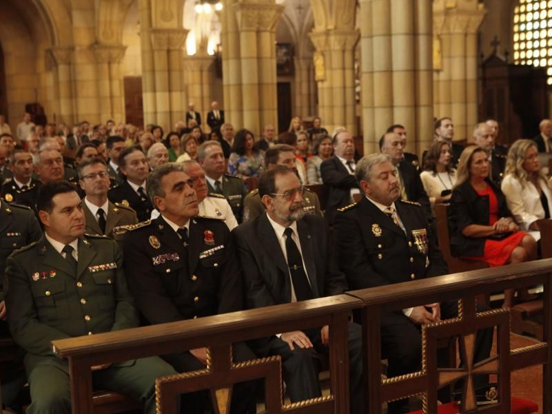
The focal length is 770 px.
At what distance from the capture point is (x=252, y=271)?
402 centimetres

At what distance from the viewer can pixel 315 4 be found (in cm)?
2102

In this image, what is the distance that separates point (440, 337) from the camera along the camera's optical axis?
3047mm

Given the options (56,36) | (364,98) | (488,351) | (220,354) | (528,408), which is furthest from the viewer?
(56,36)

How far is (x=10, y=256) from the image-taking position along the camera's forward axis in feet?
12.2

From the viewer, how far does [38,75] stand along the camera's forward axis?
77.4 ft

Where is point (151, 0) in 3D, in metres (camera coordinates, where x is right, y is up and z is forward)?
(-2.65, 4.42, 16.50)

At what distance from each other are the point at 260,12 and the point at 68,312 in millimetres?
10148

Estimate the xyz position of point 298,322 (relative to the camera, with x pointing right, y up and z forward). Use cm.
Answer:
(8, -42, 283)

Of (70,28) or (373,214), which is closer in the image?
(373,214)

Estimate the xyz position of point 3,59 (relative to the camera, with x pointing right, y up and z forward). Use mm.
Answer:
(-8279, 4475, 23500)

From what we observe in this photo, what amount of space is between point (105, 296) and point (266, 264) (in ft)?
2.73

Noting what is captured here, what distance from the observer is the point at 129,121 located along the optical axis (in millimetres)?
25567

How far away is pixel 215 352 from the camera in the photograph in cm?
270

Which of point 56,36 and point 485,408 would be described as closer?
point 485,408

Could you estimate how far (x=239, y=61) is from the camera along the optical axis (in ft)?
44.1

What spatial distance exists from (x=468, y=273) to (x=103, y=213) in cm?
292

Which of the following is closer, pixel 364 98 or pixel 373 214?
pixel 373 214

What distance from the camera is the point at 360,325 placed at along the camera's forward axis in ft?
13.3

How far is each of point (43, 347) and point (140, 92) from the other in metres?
22.9

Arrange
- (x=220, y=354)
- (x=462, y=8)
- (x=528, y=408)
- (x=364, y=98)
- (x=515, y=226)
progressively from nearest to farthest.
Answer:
1. (x=220, y=354)
2. (x=528, y=408)
3. (x=515, y=226)
4. (x=364, y=98)
5. (x=462, y=8)

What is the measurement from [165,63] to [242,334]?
14780 mm

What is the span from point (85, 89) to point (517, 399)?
756 inches
